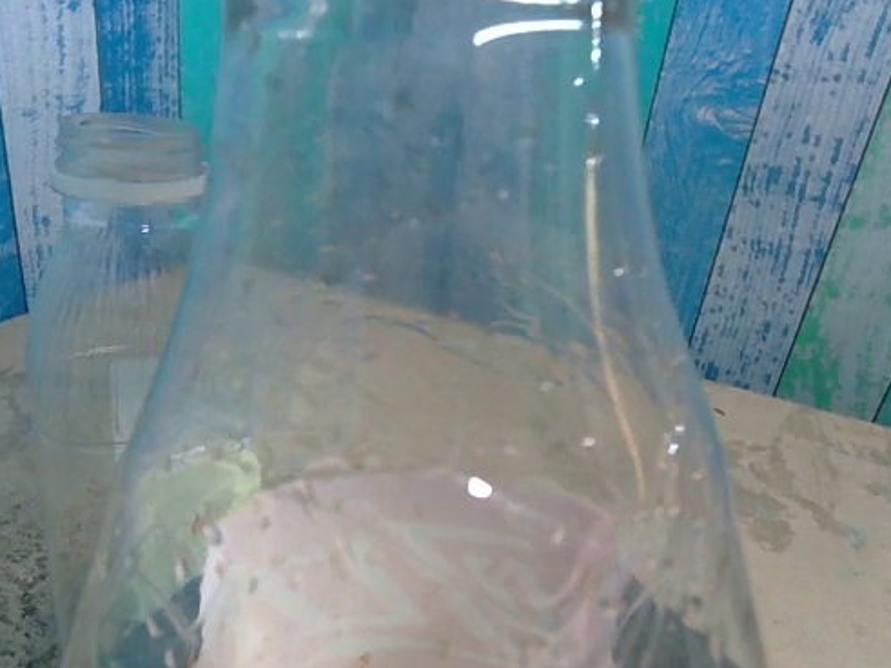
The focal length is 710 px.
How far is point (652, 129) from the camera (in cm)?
59.3
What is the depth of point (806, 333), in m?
0.600
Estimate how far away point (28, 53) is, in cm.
51.0
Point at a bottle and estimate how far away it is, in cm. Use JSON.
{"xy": [131, 173], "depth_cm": 17.1}
